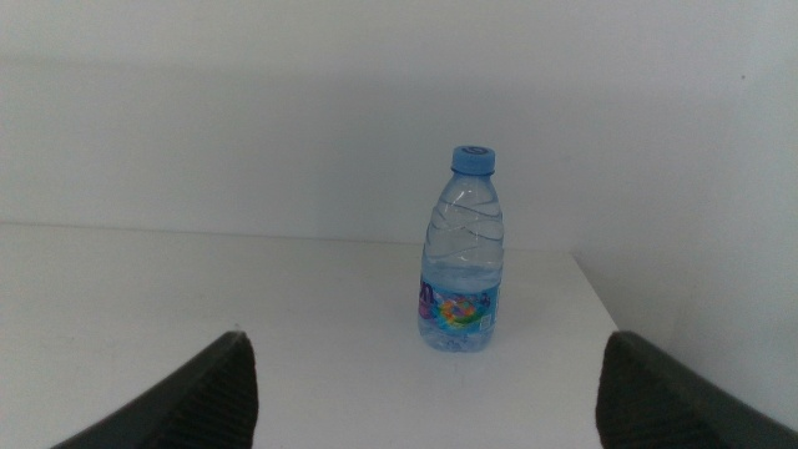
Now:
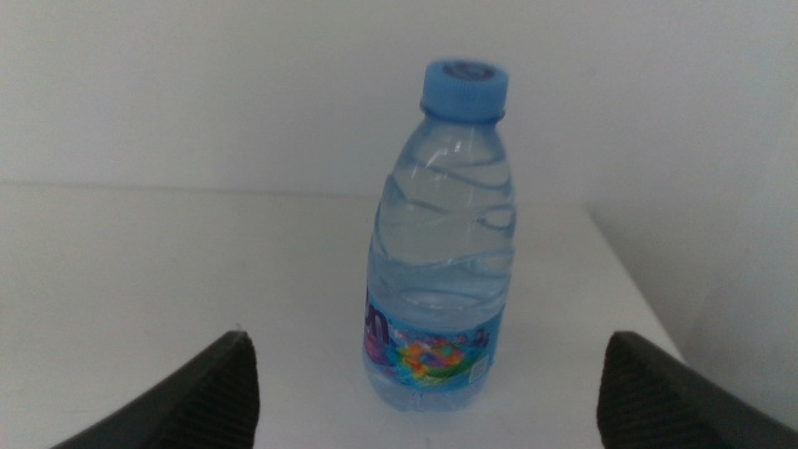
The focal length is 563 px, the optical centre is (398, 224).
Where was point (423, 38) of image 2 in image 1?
[453, 137]
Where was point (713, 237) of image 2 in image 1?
[669, 277]
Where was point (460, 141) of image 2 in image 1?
[471, 186]
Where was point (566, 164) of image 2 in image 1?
[554, 221]
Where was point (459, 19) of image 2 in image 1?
[476, 125]
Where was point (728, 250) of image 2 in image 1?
[682, 287]
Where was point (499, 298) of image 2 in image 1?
[495, 276]
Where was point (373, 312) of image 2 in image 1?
[424, 285]
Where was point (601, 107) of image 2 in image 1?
[574, 182]
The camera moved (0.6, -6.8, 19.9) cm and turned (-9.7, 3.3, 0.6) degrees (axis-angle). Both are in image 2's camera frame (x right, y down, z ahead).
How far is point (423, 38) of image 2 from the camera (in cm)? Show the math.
Same point in image 1: (453, 137)
Lens distortion: small
Corrected for the turn = (453, 137) rotated by (9.7, -3.3, -0.6) degrees = (420, 36)
Parallax in x = 420 − 423 = -3 px, too small to triangulate
Estimated depth ≈ 39.8 cm
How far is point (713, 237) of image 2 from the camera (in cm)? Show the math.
Same point in image 1: (669, 277)
Lens distortion: small
Corrected for the turn = (669, 277) rotated by (9.7, -3.3, -0.6) degrees = (630, 179)
Parallax in x = 630 − 713 = -83 px
Pixels from centre = 630 − 398 = 232 px
Depth = (focal length × move right − pixels from centre × move ahead) ÷ parallax = (563 × 0.6 − 232 × 19.9) ÷ (-83) = (337.8 − 4616.8) ÷ (-83) = -4279 ÷ (-83) = 51.6 cm
